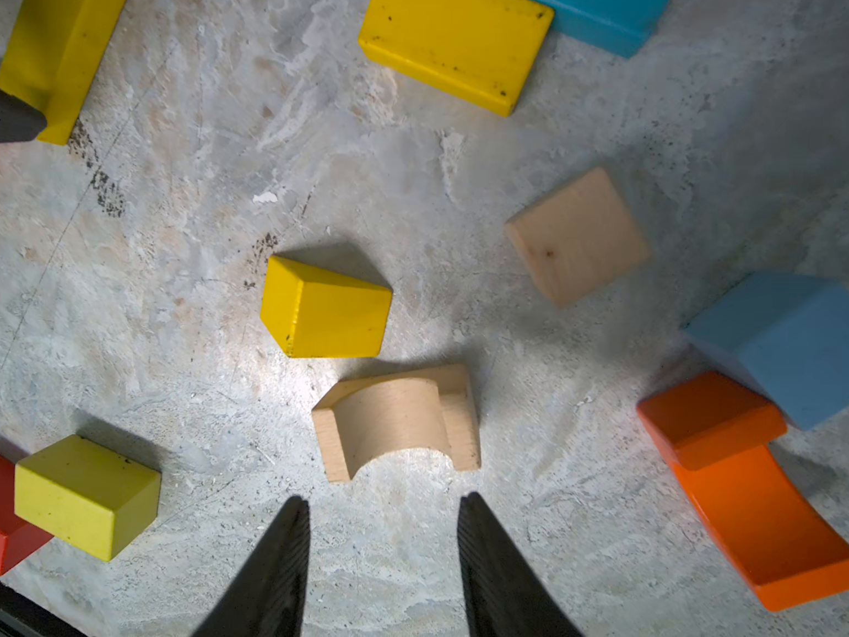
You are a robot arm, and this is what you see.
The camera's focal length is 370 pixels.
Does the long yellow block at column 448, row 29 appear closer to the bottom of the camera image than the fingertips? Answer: No.
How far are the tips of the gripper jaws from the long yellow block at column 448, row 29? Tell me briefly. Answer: About 0.142 metres.
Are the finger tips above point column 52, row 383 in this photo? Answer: No.
